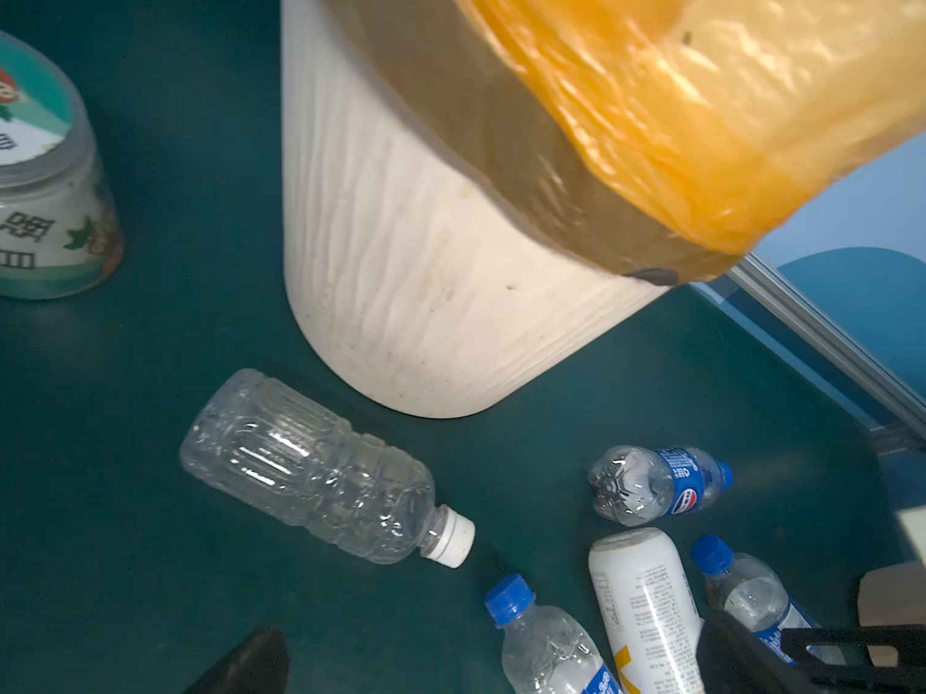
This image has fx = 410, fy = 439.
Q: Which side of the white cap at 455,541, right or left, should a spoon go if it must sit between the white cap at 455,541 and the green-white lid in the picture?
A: left
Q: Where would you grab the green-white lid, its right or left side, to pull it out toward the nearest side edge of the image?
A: left
